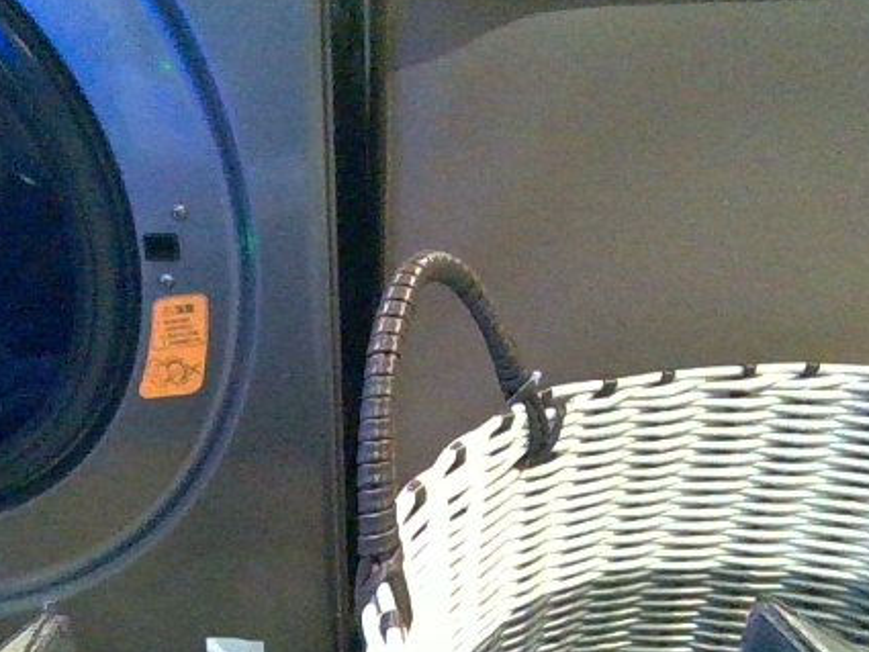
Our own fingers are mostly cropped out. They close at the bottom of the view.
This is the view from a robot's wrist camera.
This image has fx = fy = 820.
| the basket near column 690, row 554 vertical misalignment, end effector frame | Down 20 cm. |
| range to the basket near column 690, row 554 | 44 cm. |
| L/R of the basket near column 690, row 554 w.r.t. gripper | Right. |
